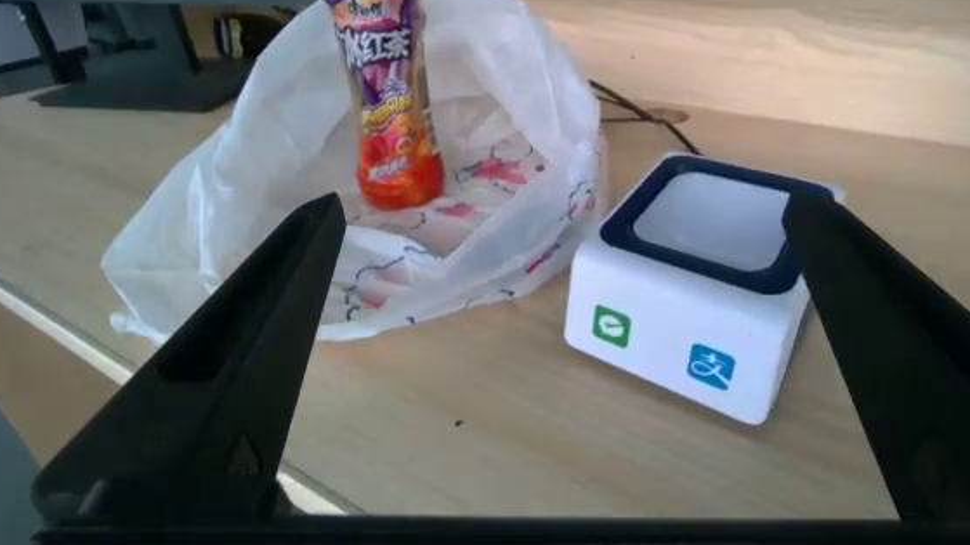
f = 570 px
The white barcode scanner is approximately 9.8 cm in width.
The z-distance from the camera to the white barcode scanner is 23.7 cm.
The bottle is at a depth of 36.5 cm.
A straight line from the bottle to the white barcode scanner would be 25.3 cm long.
